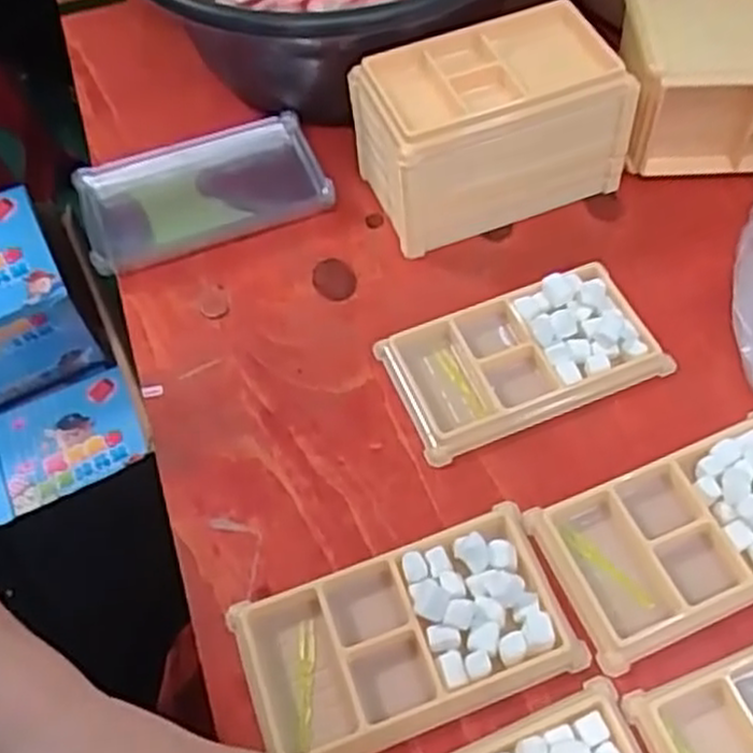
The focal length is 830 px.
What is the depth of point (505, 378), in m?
0.419
